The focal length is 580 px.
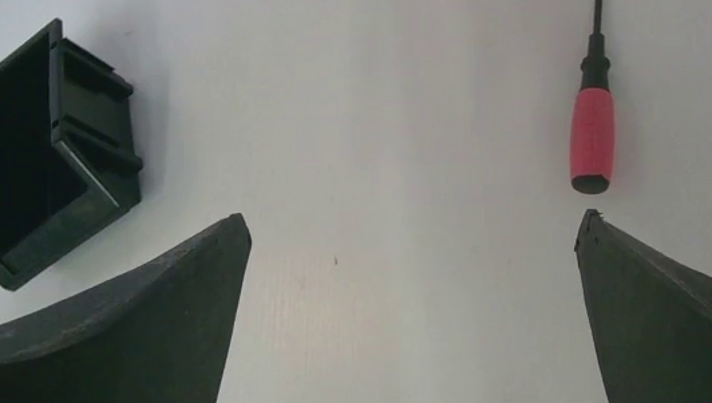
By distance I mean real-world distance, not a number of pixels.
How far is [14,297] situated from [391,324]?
333 mm

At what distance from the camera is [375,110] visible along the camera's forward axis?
0.36 metres

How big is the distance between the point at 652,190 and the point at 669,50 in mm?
78

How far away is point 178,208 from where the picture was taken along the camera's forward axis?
0.42 m

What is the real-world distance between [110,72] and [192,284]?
432 mm

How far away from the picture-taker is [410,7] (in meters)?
0.38

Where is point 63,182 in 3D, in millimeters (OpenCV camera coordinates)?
(-237, -16, 498)

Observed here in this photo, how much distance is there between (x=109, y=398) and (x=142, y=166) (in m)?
0.40

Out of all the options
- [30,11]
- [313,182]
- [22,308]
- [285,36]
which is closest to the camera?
[313,182]

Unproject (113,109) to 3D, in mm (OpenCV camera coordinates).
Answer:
(-193, -75, 480)

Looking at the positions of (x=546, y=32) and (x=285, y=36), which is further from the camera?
(x=285, y=36)

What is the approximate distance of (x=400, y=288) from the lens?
0.31m

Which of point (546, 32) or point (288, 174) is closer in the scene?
point (546, 32)

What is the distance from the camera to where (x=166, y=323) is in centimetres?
10.6

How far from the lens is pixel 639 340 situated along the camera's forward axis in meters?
0.10

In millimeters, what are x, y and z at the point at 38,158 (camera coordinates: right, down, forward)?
(-268, -37, 517)

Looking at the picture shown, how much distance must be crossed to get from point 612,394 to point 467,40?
0.27 m

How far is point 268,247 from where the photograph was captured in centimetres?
36.9

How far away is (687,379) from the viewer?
0.09 meters

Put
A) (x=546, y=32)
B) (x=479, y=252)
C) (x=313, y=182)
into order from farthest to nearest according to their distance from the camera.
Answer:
(x=313, y=182) > (x=546, y=32) > (x=479, y=252)

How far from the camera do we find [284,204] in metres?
0.38

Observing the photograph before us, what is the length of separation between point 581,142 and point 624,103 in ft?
0.13

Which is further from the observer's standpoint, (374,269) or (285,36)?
(285,36)
